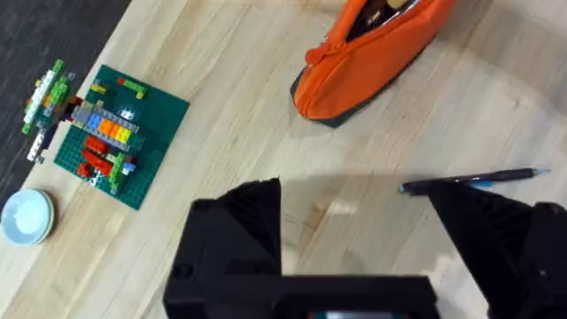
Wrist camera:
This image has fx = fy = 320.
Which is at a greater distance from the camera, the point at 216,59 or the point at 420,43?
The point at 216,59.
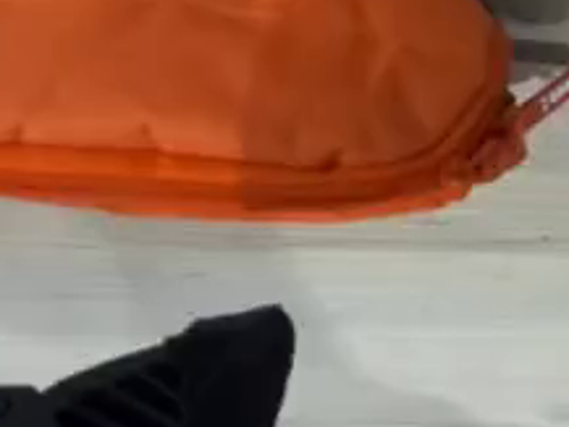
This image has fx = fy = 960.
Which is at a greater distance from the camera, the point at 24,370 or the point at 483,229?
The point at 24,370.
